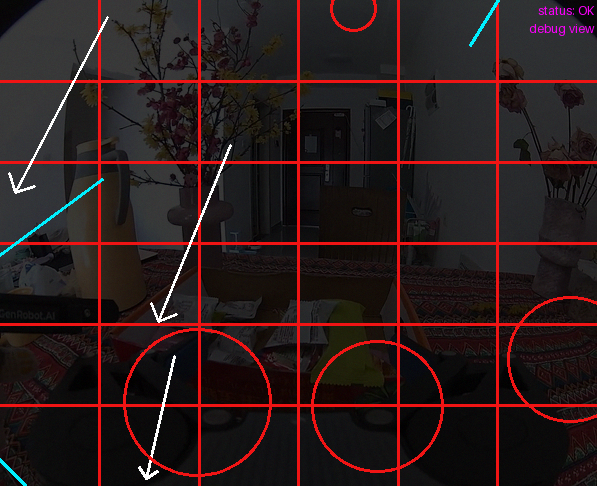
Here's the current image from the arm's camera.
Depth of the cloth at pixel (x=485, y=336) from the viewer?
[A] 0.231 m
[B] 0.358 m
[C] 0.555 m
B
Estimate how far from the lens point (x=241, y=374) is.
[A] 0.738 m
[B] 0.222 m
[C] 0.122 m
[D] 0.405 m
B
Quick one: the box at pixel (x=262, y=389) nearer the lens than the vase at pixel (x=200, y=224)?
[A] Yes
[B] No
A
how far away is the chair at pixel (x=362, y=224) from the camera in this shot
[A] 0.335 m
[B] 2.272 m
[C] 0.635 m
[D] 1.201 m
D
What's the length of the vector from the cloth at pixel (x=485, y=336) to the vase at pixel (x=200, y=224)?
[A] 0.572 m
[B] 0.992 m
A
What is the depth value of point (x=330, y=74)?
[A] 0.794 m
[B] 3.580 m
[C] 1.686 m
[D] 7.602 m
B
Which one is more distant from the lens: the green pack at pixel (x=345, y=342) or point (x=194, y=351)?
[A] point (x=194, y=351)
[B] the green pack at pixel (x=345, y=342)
B
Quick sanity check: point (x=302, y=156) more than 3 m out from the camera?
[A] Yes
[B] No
A
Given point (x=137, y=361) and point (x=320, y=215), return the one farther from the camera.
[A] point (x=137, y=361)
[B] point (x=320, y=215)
B
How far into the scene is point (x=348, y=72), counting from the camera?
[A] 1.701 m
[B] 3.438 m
B
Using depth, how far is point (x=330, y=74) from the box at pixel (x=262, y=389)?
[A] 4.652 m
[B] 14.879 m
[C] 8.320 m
A
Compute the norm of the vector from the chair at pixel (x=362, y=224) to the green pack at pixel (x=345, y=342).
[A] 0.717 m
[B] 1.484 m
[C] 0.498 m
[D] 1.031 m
D
